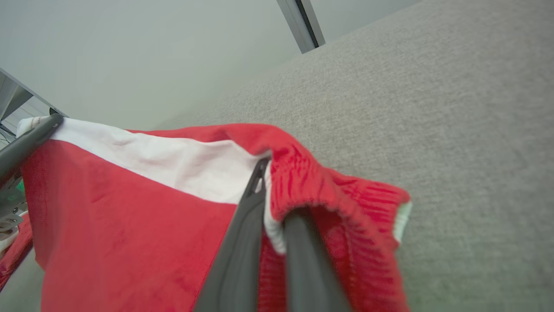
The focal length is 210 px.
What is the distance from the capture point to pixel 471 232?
0.073m

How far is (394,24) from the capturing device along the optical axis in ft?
0.638

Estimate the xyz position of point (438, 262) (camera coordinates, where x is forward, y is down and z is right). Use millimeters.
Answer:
(72, 39, 58)

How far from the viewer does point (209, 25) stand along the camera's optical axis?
0.515 m

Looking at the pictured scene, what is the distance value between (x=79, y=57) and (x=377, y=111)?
0.877 metres

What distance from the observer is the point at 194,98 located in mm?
678

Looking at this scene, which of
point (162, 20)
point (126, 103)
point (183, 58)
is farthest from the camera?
point (126, 103)

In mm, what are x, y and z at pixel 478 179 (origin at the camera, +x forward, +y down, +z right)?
(82, 11, 81)

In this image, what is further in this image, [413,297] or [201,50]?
[201,50]

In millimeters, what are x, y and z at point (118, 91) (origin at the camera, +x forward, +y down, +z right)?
(706, -210, -534)

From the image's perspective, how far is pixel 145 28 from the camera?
53.9 centimetres

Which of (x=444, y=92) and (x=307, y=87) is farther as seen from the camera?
(x=307, y=87)

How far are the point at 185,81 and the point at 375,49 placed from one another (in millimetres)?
600

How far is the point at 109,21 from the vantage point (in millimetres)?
538

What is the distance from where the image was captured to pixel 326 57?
0.218 m

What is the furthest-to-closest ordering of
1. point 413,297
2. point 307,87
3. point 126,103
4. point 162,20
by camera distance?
point 126,103
point 162,20
point 307,87
point 413,297

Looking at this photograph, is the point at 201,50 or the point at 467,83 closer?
the point at 467,83

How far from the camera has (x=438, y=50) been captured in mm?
139

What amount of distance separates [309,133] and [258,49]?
0.470 m

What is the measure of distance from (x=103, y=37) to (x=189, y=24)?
273mm

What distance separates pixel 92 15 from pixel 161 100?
10.74 inches

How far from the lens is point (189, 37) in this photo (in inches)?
21.25

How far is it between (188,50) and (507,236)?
66.6 centimetres
